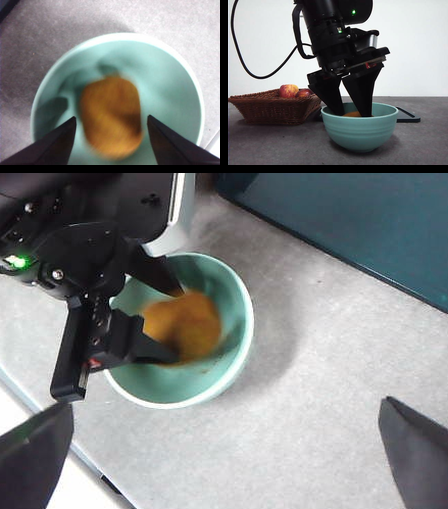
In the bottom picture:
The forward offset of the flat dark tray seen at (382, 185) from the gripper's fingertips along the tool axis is 29.8 cm.
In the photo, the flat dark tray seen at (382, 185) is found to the right of the gripper.
